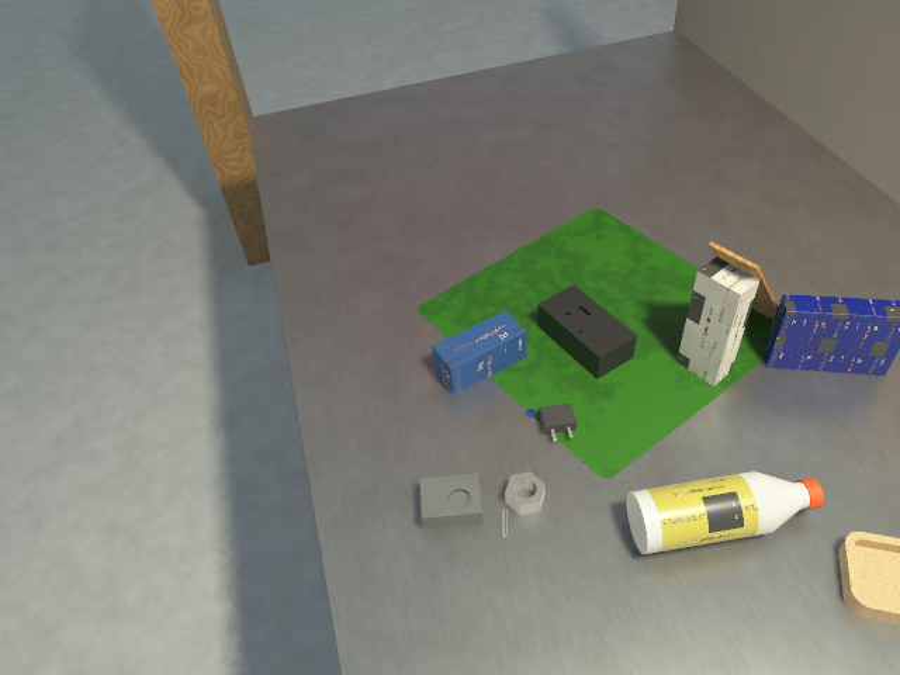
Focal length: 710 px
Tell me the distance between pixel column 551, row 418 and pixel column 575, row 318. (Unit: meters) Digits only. 0.147
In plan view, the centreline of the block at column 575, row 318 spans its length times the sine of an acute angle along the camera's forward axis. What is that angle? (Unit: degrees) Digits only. 56
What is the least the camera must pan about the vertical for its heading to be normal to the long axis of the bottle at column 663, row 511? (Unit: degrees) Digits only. 8
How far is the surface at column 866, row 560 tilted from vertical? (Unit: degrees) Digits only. 90
